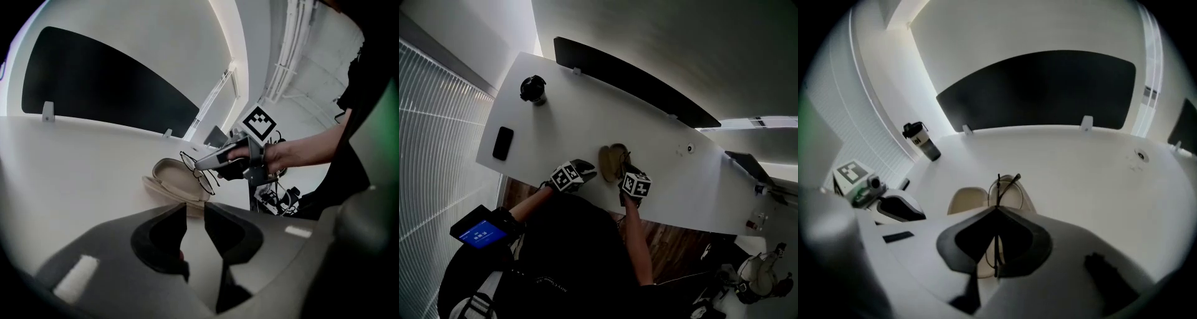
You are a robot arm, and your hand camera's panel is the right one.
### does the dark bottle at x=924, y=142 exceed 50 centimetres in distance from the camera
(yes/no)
no

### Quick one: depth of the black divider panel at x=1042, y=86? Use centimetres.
22.5 centimetres

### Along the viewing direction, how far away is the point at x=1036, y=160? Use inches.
9.7 inches

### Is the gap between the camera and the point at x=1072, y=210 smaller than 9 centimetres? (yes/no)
no

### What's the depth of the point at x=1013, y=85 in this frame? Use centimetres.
25.3 centimetres

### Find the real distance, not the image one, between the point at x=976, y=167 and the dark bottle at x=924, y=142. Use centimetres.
27.9 centimetres

